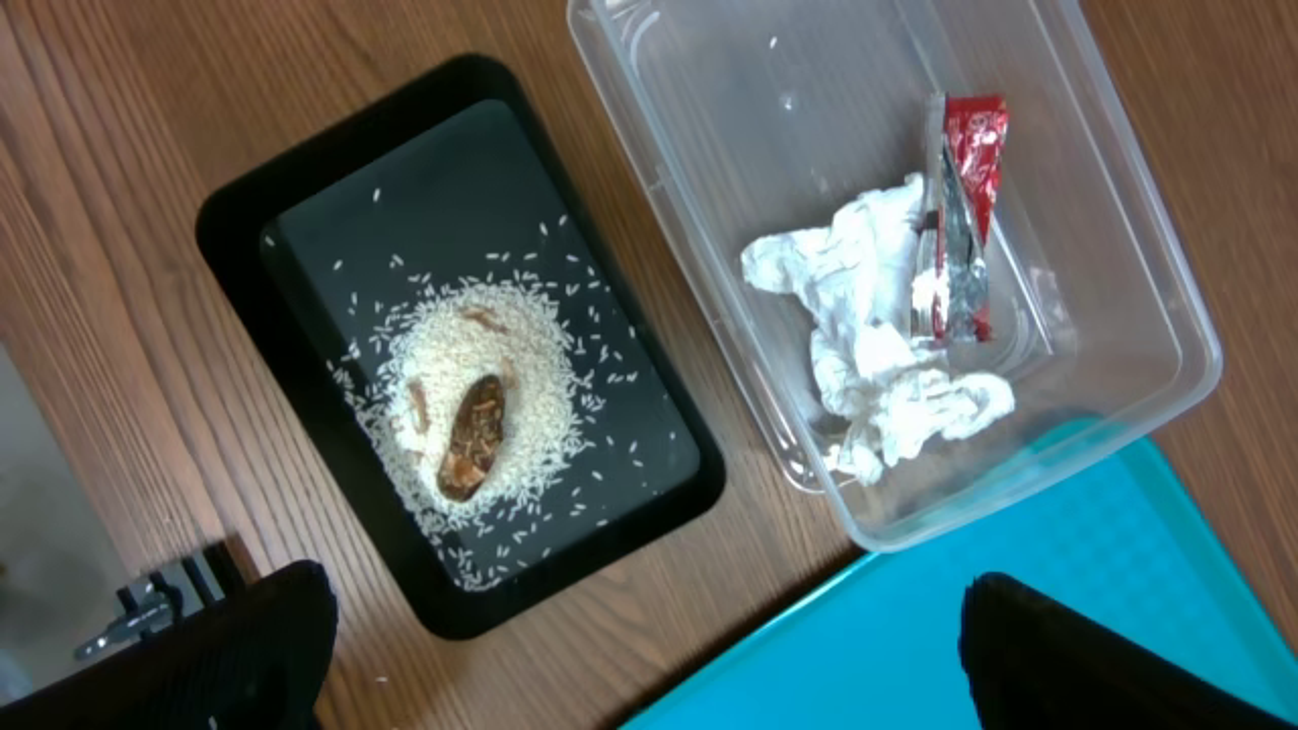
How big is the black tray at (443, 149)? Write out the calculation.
Actual span ≈ 28.2 cm
Opposite edges: (336, 126), (584, 575)
Span in pixels = √((584 - 336)² + (575 - 126)²) = 513 px
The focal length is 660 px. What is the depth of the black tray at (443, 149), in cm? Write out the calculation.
Distance from the camera = focal length · actual span / span in pixels = 660 · 28.2 / 513 = 36.3 cm
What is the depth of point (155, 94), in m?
0.362
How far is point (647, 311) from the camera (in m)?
0.381
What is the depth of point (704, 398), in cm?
38.7
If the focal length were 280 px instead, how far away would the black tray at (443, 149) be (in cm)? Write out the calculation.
Distance from the camera = focal length · actual span / span in pixels = 280 · 28.2 / 513 = 15.4 cm
